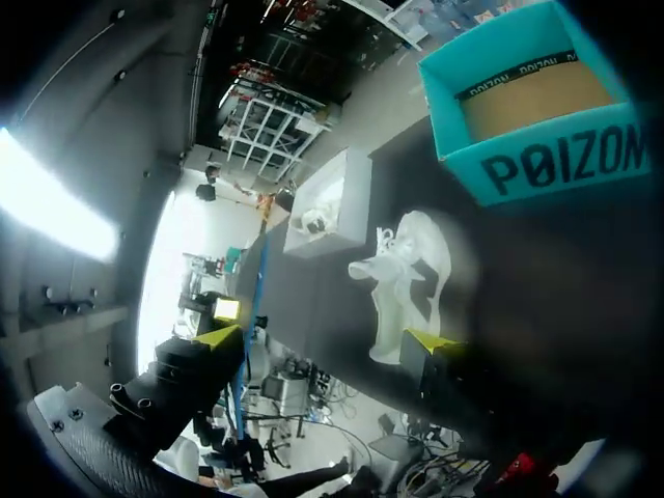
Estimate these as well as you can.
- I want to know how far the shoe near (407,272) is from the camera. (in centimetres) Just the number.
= 33.6
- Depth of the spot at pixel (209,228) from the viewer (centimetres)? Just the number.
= 412.8
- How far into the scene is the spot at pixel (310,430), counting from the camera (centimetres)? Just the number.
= 170.9
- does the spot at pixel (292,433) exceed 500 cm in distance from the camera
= Nope
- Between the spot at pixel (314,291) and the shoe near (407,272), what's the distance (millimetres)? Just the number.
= 482
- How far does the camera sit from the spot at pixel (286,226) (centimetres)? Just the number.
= 124.7
